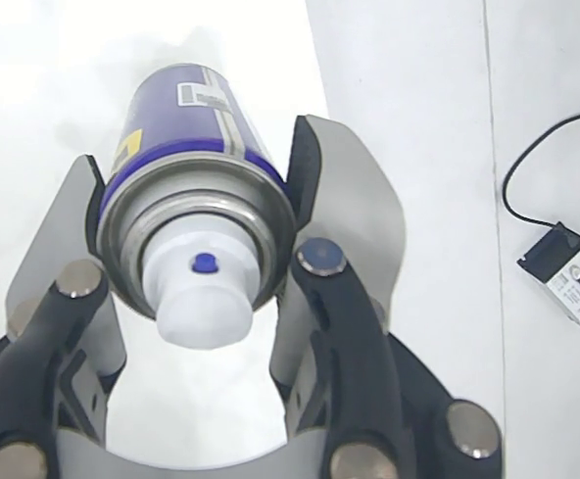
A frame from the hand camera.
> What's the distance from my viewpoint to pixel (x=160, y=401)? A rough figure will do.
around 0.26 m
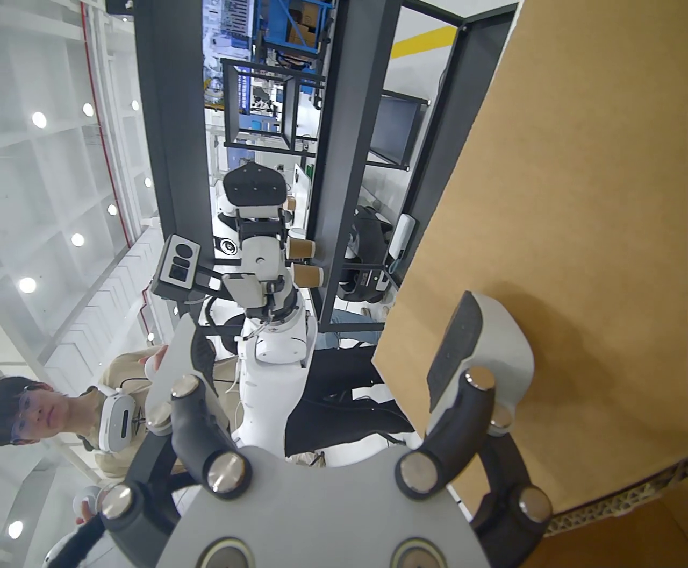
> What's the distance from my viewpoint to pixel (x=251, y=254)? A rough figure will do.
around 0.27 m
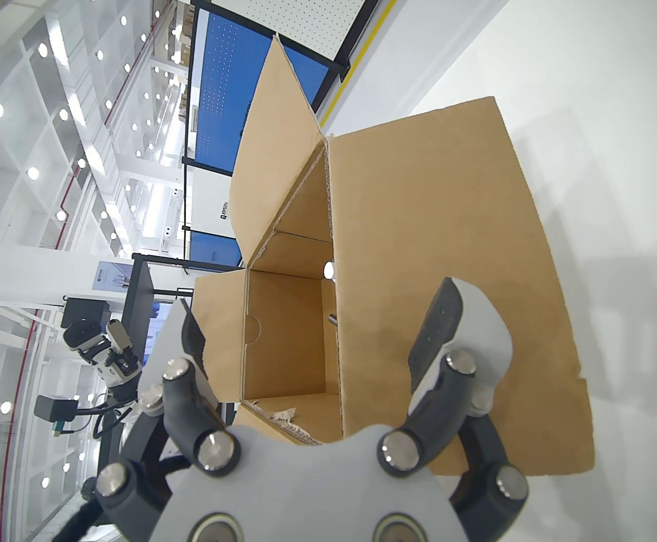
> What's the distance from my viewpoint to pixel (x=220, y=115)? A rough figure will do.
around 2.28 m
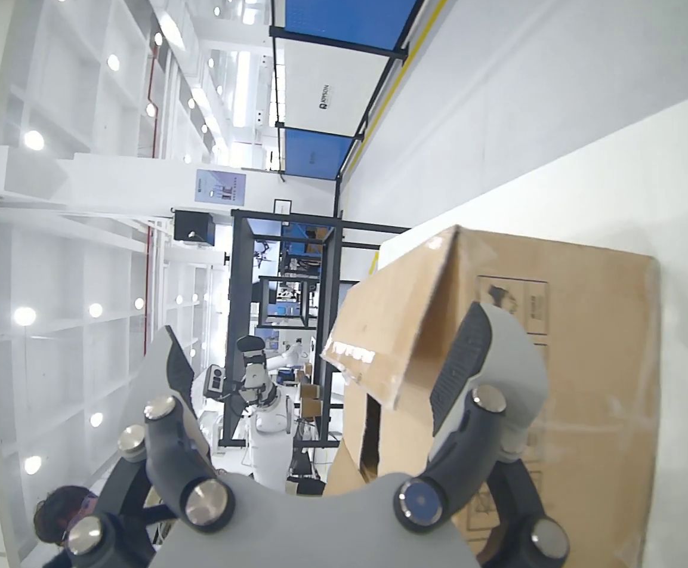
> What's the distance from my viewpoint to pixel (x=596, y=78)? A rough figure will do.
around 0.88 m
